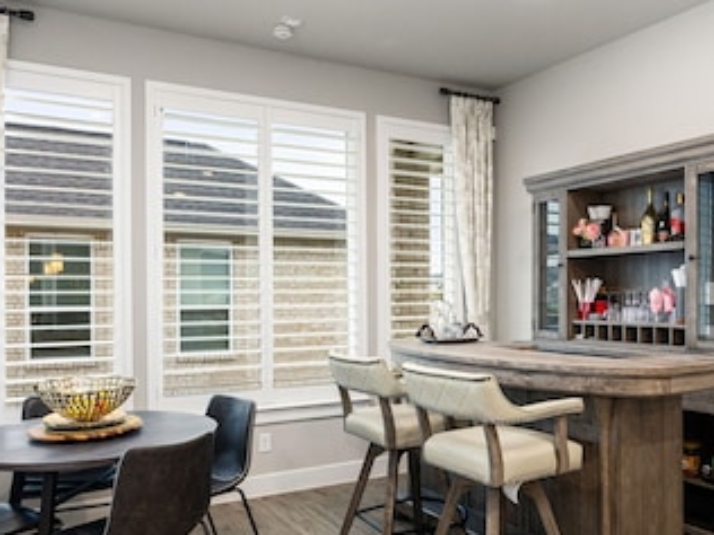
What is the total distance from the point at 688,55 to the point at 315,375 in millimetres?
3059

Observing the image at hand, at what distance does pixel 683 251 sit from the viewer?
354cm

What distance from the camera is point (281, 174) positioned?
14.8 feet

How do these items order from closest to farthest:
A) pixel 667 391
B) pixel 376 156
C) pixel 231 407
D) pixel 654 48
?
1. pixel 667 391
2. pixel 231 407
3. pixel 654 48
4. pixel 376 156

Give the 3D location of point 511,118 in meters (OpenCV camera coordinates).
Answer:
(1.23, -1.16, 5.20)

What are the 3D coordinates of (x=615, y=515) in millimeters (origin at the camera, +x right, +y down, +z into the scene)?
(998, 958, 2446)

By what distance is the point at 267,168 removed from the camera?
4464mm

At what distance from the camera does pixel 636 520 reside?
8.15 feet

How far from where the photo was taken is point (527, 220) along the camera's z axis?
5018mm

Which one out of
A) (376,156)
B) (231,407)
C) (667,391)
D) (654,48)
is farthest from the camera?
(376,156)

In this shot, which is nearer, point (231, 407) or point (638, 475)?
point (638, 475)

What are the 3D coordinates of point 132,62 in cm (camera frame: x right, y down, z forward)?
(-132, -122, 413)

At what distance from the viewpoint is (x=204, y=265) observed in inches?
169

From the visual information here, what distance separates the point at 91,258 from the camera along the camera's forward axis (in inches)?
156

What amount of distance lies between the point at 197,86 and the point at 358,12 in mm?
1128

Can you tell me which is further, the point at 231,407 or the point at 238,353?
the point at 238,353

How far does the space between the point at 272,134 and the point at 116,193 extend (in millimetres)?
1063

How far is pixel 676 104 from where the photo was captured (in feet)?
12.6

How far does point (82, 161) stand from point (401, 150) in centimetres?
216

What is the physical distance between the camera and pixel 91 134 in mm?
4007

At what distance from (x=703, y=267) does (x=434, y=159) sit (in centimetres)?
234

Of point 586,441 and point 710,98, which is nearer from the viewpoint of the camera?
point 586,441

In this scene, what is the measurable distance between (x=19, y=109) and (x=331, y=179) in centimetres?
188
